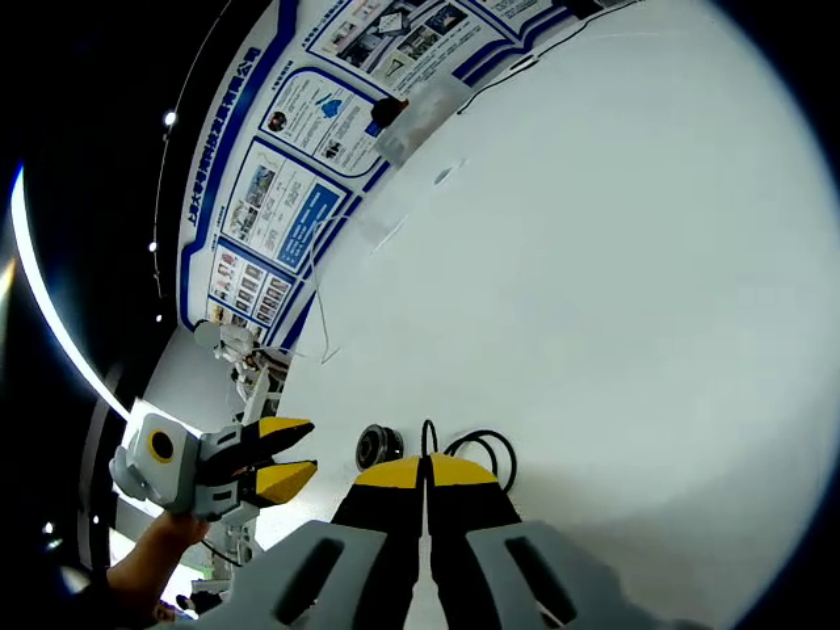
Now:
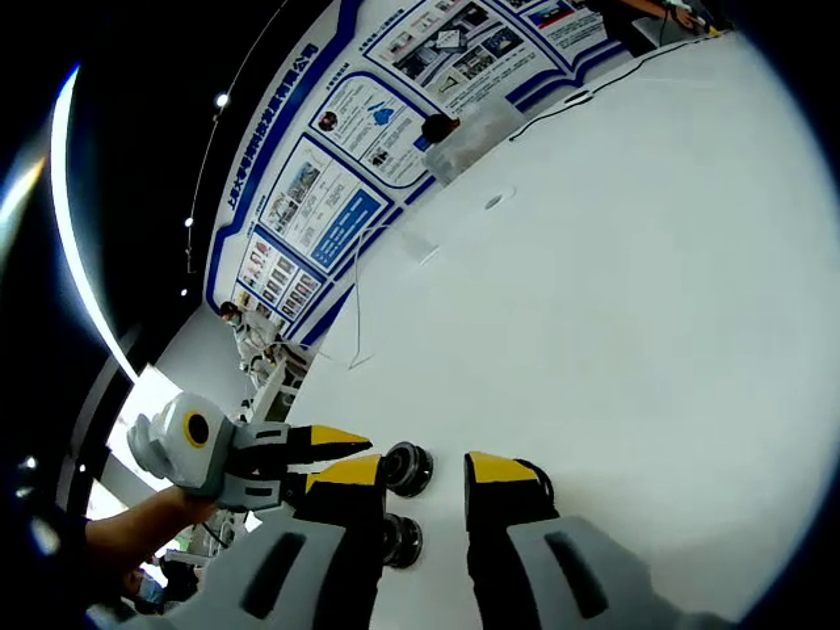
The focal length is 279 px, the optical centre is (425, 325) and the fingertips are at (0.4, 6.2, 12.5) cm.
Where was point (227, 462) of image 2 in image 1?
[197, 474]
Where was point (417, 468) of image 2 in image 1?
[386, 449]
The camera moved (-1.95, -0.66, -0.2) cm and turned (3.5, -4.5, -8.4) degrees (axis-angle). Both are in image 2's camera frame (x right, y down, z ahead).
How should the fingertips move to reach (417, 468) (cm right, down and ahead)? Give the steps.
In image 1: (386, 449)
Lens distortion: too large to triangulate
Depth by eye ≈ 17.8 cm
Right of the camera ≈ -0.6 cm
Down from the camera ≈ 10.1 cm
Offset = (right, down, depth) - fingertips = (-0.6, 10.1, 17.8) - (0.4, 6.2, 12.5) = (-1.0, 3.9, 5.3) cm
Between the fingers? no
